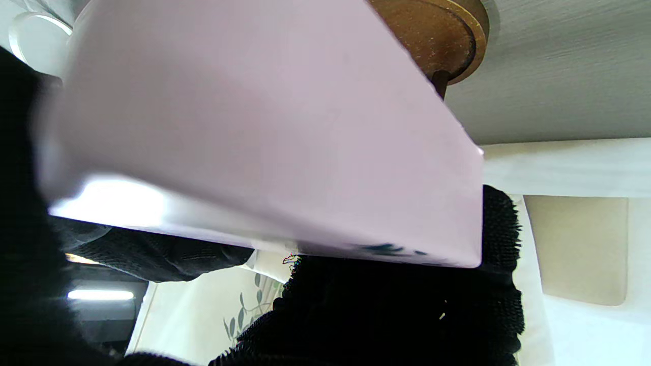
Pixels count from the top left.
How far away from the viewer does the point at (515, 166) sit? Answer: The depth is 37.1 centimetres.
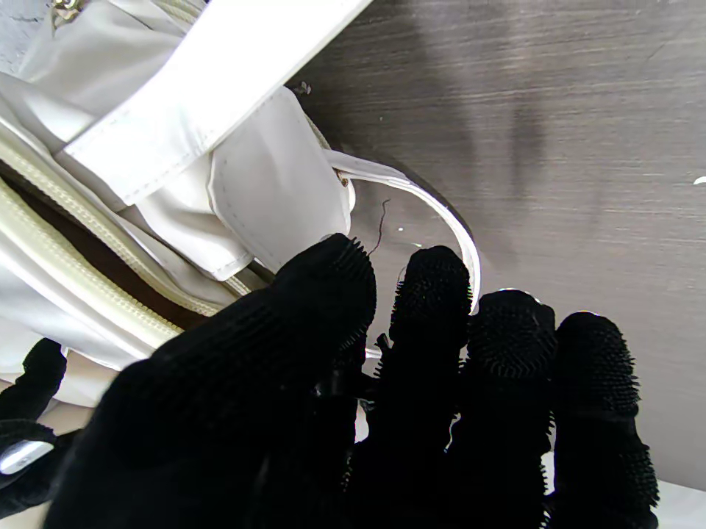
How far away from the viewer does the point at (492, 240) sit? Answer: The depth is 19.0 centimetres.
